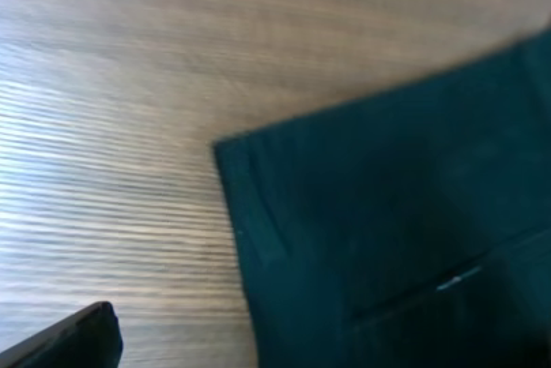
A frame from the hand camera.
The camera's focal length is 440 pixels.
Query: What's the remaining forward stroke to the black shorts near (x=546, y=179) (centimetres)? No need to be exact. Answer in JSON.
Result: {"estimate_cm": 15}
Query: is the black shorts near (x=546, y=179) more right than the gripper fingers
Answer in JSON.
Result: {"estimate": true}
